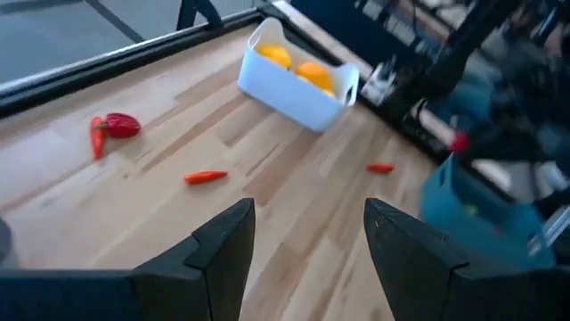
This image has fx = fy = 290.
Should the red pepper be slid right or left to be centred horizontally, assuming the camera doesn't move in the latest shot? right
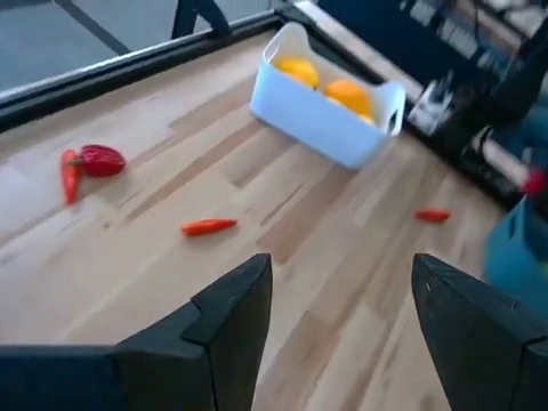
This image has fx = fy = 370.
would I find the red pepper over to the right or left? left
